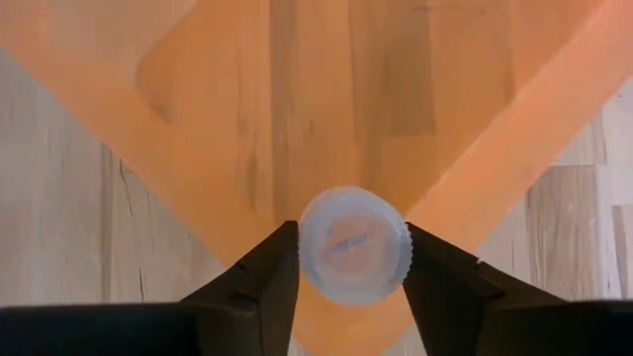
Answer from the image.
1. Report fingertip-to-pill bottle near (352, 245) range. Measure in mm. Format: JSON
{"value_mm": 16}
